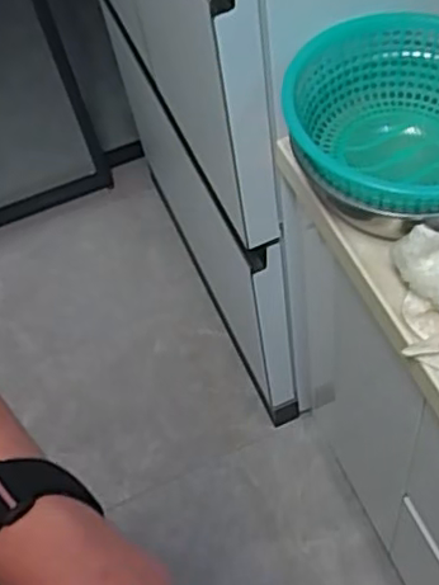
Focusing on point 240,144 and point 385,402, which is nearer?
point 240,144

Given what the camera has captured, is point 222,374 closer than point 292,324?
No

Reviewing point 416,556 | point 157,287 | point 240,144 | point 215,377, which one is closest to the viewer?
point 240,144

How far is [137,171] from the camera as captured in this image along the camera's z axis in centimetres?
200.8

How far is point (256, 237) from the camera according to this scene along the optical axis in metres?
1.048

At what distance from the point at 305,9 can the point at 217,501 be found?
3.140ft

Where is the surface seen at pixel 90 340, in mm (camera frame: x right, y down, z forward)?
(-303, 114, 1795)

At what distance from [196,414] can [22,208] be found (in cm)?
78.1

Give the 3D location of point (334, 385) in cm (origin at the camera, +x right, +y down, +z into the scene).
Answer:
(23.7, 19.1, 151.7)

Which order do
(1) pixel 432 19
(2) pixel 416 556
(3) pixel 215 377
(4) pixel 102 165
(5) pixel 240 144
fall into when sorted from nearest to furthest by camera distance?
(1) pixel 432 19, (5) pixel 240 144, (2) pixel 416 556, (3) pixel 215 377, (4) pixel 102 165

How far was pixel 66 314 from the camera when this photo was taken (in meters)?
1.842

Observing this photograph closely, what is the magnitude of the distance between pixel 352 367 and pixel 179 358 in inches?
17.05

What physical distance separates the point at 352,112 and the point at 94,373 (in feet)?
3.506

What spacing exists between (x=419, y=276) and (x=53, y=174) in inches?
58.41

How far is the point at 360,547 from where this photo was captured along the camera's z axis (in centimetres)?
142.4

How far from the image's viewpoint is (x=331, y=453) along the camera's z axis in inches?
60.45

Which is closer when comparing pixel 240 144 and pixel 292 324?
pixel 240 144

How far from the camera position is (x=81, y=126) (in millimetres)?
2091

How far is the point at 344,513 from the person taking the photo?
4.797ft

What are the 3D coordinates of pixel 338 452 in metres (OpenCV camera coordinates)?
(0.247, 0.332, 1.532)

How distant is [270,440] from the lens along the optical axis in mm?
1569

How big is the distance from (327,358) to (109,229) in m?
0.745

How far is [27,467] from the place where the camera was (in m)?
0.317
